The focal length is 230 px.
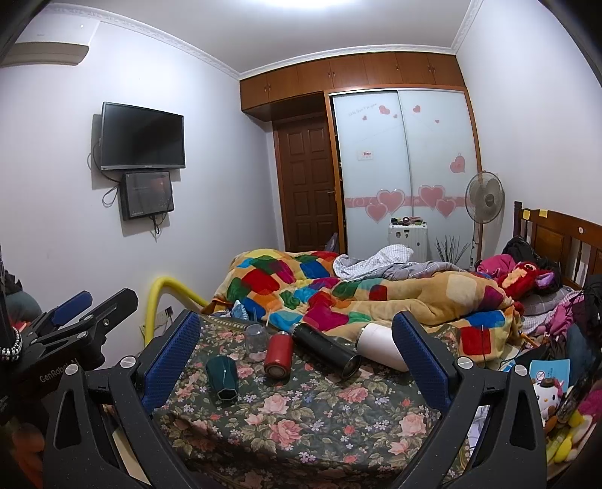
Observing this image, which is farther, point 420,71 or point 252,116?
point 252,116

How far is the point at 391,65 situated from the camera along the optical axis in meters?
1.694

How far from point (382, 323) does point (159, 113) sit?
182.7 cm

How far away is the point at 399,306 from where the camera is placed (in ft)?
2.565

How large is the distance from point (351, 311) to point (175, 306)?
1318 mm

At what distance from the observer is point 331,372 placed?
472mm

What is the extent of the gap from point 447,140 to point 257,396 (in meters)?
2.498

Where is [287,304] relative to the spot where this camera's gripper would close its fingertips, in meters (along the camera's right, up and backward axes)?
(-0.031, -0.212, -0.892)

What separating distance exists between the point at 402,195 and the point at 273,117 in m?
1.937

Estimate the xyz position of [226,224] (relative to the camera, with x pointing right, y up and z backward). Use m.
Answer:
(-0.659, 0.234, -2.198)

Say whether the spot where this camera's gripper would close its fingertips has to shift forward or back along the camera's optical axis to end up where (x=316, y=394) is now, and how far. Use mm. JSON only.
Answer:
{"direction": "forward", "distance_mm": 287}

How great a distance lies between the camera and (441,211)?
76.83 inches

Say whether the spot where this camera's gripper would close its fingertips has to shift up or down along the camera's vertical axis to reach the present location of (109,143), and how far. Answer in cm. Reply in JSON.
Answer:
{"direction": "up", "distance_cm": 64.1}

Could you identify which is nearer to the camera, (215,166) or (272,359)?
(272,359)

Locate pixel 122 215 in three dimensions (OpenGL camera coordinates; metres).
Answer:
(-1.049, 0.205, -1.136)

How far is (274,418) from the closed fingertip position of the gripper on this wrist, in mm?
378

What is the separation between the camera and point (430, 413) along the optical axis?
0.297 m

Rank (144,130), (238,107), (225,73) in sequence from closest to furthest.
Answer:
(144,130) < (225,73) < (238,107)

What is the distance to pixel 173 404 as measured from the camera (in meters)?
0.393

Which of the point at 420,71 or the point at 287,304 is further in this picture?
the point at 420,71

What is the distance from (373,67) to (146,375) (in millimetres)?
2718

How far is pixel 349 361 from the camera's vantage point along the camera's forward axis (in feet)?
1.409

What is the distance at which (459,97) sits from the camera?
5.065 ft

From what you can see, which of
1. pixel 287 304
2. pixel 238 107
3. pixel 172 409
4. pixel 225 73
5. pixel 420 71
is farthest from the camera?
pixel 238 107

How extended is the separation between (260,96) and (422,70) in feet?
6.075

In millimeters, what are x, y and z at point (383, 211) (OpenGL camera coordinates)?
(896, 372, -2193)

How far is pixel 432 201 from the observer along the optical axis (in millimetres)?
1969
